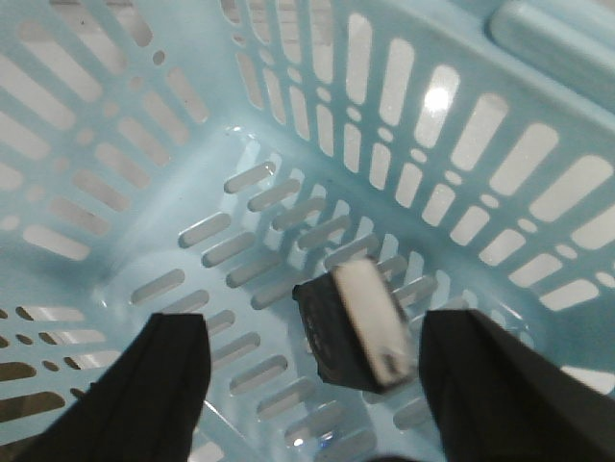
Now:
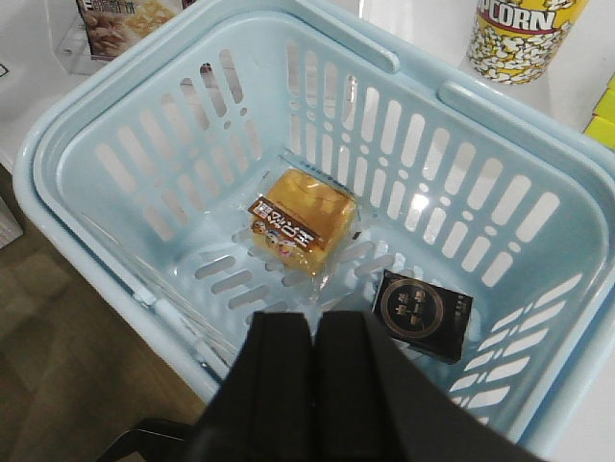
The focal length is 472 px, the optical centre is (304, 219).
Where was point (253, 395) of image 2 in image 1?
on the gripper
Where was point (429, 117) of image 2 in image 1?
[468, 74]
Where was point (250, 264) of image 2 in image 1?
[206, 278]
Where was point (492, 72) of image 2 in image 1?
out of view
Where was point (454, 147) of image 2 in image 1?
[515, 129]
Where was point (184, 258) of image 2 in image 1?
[112, 277]
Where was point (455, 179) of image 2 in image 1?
[513, 174]
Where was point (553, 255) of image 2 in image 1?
out of view
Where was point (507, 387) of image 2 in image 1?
out of view
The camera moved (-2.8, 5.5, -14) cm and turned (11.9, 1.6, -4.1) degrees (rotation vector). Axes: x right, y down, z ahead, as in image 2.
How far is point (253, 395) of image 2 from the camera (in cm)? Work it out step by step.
In image 1: it moves with the camera, so can't triangulate
Depth by eye ≈ 7.9 cm
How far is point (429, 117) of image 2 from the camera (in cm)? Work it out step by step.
In image 1: (468, 74)
Lens distortion: small
Without the rotation = (468, 74) rotated by (-11.9, -1.6, 4.1) degrees = (454, 188)
Disparity in y = 188 - 117 = 71 px
Pixels from centre = 188 - 219 = -31 px
Depth = (focal length * move down - pixels from centre * move ahead) / disparity = (472 * 5.5 - (-31) * (-14)) / 71 = (2596 - 434) / 71 = 2162 / 71 = 30.5 cm
